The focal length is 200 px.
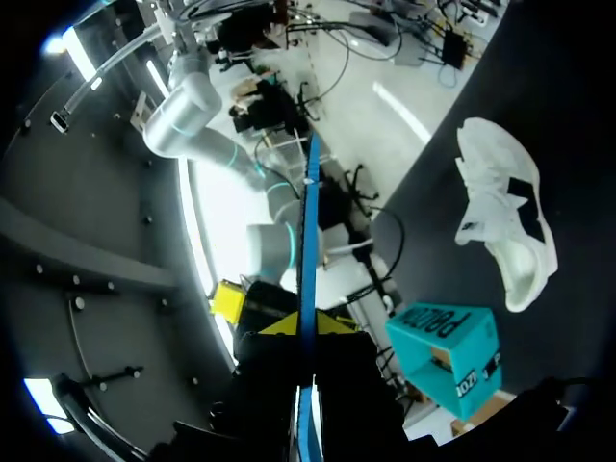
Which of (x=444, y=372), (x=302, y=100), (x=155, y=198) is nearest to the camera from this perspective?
(x=444, y=372)

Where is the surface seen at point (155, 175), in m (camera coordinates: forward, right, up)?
(3.114, -3.129, 1.245)

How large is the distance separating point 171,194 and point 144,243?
1.051m

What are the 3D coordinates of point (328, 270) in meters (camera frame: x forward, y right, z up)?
(3.064, 0.288, -0.518)

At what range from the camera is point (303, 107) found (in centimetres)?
250.4

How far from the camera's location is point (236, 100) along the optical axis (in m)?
2.885

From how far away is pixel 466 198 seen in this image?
1.028 feet

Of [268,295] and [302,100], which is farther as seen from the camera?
[302,100]

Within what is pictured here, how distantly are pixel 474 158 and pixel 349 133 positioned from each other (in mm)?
2135

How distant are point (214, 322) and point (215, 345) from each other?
48.7 centimetres

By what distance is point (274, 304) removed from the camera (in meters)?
0.223

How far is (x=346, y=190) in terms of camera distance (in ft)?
8.711

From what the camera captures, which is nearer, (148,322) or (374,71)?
(374,71)

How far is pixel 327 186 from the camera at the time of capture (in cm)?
215.4

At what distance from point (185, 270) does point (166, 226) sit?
0.885 metres

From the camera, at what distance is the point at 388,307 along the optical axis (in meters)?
2.310

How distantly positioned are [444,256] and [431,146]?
11.01 inches

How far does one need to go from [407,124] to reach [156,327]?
11.854 feet

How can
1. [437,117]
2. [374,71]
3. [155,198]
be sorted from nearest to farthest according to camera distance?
[437,117] → [374,71] → [155,198]

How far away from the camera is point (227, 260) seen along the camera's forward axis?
123.46 inches

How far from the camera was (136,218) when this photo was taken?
242.8 centimetres

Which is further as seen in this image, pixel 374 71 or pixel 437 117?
pixel 374 71

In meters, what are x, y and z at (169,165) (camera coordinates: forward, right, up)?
(3.191, -2.805, 1.444)
